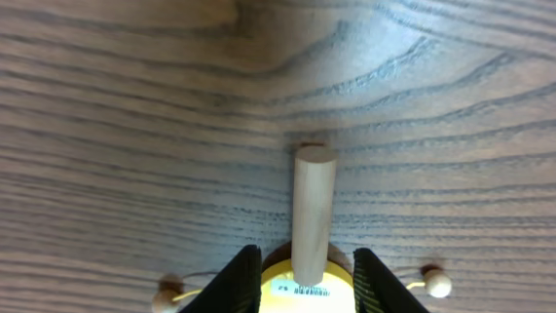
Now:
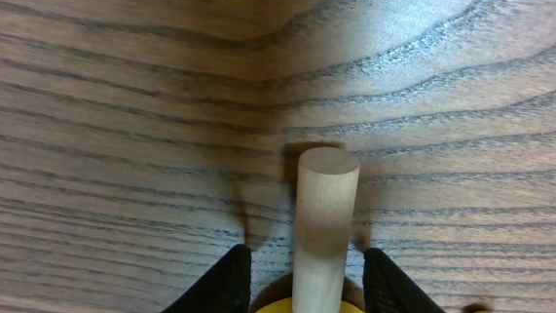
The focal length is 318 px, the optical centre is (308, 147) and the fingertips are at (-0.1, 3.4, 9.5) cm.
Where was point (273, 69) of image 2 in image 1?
[276, 92]
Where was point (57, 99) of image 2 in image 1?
[126, 114]
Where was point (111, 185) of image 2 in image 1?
[160, 175]
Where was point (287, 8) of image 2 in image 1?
[286, 51]
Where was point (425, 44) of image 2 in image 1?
[381, 74]
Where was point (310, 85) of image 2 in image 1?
[302, 102]
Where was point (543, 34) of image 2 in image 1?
[462, 67]
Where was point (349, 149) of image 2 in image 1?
[331, 147]
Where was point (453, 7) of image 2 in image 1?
[399, 50]
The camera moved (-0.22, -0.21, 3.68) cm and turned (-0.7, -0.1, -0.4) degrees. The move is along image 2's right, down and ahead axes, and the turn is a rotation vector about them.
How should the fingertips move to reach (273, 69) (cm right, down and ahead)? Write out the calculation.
Match in image 1: (276, 92)
Lens distortion: small
Corrected for the turn = (276, 92) rotated by (0.7, 0.1, 0.4) degrees = (277, 88)
Disparity in y = 88 - 69 = 19 px
Pixels from centre = 88 - 147 = -59 px
Depth = (focal length * move down - pixels from centre * move ahead) / disparity = (318 * (-0.21) - (-59) * 3.68) / 19 = (-66.78 - (-217.12)) / 19 = 150.34 / 19 = 7.9 cm
Right of the camera = (x - centre x) * depth / focal length = (273 - 308) * 7.9 / 318 = -0.9 cm
Down from the camera = (y - centre y) * depth / focal length = (69 - 147) * 7.9 / 318 = -1.9 cm
From the fingertips = (right, down, depth) - fingertips = (-0.9, -1.9, 7.9) - (-0.1, 3.4, 9.5) = (-0.8, -5.3, -1.6) cm
Between the fingers? no
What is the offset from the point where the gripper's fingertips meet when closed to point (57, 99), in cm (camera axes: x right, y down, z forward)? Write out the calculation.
Match in image 1: (126, 114)
Lens distortion: small
Corrected for the turn = (126, 114) rotated by (0.7, 0.1, 0.4) degrees = (127, 109)
Disparity in x = 127 - 57 = 70 px
Pixels from centre = 127 - 308 = -181 px
Depth = (focal length * move right - pixels from centre * move ahead) / disparity = (318 * (-0.22) - (-181) * 3.68) / 70 = (-69.96 - (-666.08)) / 70 = 596.12 / 70 = 8.5 cm
Right of the camera = (x - centre x) * depth / focal length = (57 - 308) * 8.5 / 318 = -6.7 cm
Down from the camera = (y - centre y) * depth / focal length = (99 - 147) * 8.5 / 318 = -1.3 cm
From the fingertips = (right, down, depth) - fingertips = (-6.7, -1.3, 8.5) - (-0.1, 3.4, 9.5) = (-6.6, -4.7, -1.0) cm
Between the fingers? no
